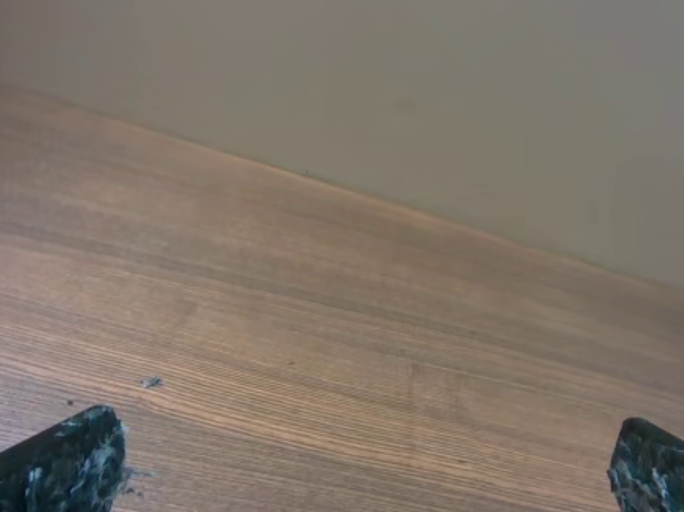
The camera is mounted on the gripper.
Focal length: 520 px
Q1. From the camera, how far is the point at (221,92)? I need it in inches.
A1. That's 23 inches.

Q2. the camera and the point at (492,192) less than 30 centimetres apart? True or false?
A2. False

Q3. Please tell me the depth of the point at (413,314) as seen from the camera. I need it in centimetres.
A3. Depth: 44 centimetres.

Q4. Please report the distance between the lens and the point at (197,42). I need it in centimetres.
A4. Maybe 57 centimetres.

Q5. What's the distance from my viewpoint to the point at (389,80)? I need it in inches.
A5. Close to 22 inches.

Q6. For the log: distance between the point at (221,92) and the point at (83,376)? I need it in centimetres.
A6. approx 38 centimetres

